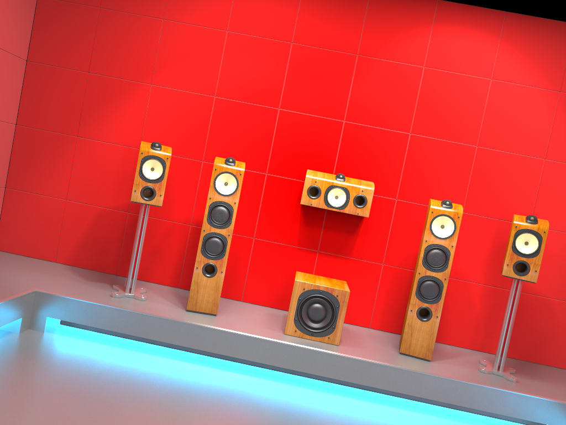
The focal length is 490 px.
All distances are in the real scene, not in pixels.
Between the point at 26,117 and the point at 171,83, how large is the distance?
1.18m

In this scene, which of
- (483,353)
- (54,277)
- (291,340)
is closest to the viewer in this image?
(291,340)

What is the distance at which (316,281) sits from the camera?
10.5ft

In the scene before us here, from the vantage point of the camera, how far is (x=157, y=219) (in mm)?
3790

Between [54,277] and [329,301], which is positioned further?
[54,277]

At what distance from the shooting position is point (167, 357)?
3052 millimetres

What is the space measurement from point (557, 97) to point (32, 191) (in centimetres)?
403

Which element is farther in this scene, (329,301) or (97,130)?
(97,130)

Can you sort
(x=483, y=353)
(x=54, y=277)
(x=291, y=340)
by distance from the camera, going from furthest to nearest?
(x=483, y=353), (x=54, y=277), (x=291, y=340)

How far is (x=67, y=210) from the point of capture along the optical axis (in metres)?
3.83

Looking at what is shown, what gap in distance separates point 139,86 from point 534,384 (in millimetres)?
3461

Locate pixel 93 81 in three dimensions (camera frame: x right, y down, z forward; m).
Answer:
(-1.46, -1.01, 3.78)

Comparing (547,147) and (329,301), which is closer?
(329,301)

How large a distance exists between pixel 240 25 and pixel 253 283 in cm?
196

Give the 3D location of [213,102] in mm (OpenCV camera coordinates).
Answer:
(-532, -835, 3732)

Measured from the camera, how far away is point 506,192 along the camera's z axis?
143 inches

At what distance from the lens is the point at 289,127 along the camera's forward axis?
12.2ft

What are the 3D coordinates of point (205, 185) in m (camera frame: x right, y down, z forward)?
(-0.59, -0.21, 3.76)

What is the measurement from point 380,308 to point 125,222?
2.06 m

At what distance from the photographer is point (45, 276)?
11.1 ft

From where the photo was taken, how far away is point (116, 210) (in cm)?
381

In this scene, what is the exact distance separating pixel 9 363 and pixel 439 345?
2813 mm

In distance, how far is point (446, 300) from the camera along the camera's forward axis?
3.69 meters
